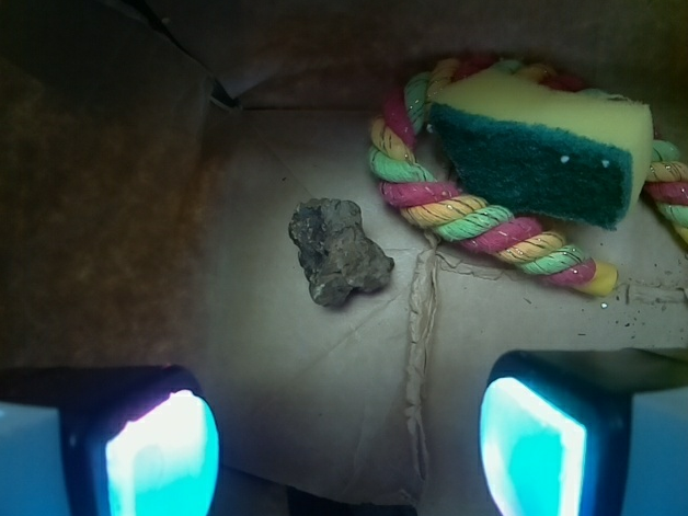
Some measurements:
What's the distance to the spot at (406, 472) from the camera position? In centimetres, please. No need to be exact. Number only.
13

What's the straight distance from the spot at (389, 419) over to the spot at (427, 113)? In centimetres, please. No need to be exact. Number only.
12

Estimate depth: the spot at (122, 248). In centimetres, please. No need to be exact. Number only.
12

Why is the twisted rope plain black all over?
It's pink, yellow and green.

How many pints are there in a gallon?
There are 8 pints in a gallon.

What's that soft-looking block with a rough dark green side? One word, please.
Sponge

Straight-line distance, the yellow-and-green sponge located at (543, 146) to the rock located at (339, 252)? In centimetres, please. No need to be exact. Number only.
7

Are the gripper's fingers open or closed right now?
Open.

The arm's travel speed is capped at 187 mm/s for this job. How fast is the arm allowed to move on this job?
The arm may move at up to 187 mm/s.

